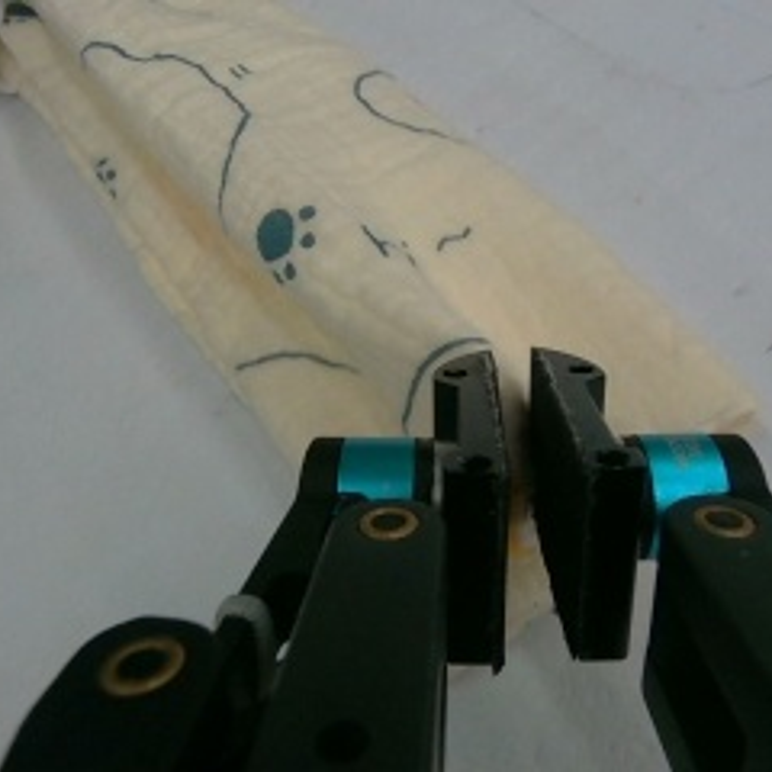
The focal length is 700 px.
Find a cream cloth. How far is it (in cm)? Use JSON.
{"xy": [349, 249], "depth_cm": 14.8}
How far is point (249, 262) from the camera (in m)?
0.169
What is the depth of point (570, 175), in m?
0.177
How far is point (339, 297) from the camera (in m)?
0.141
